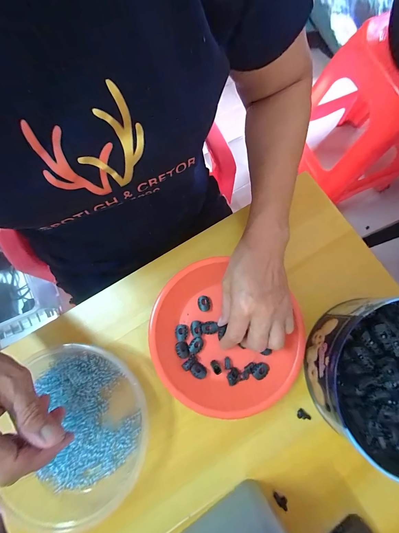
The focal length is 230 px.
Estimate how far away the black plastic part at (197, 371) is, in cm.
30.7
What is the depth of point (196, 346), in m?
0.311
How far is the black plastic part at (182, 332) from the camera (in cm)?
31.9
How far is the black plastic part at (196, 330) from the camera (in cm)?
31.7
